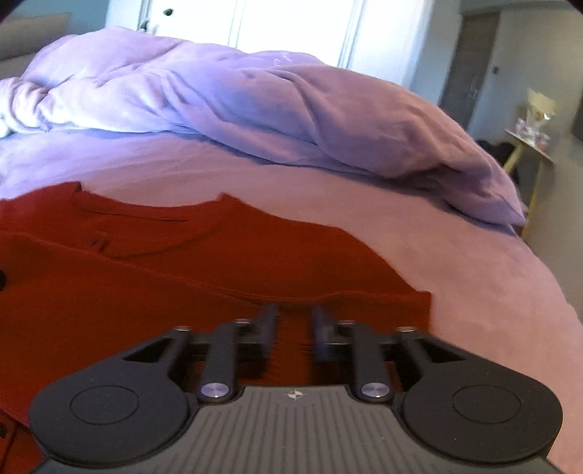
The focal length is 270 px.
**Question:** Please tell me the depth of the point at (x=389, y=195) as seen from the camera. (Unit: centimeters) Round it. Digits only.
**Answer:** 34

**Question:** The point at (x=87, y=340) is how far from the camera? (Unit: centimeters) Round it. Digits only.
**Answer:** 11

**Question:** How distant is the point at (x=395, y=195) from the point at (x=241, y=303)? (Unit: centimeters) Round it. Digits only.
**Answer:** 27

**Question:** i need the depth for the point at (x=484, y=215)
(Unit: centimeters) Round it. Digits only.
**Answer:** 34

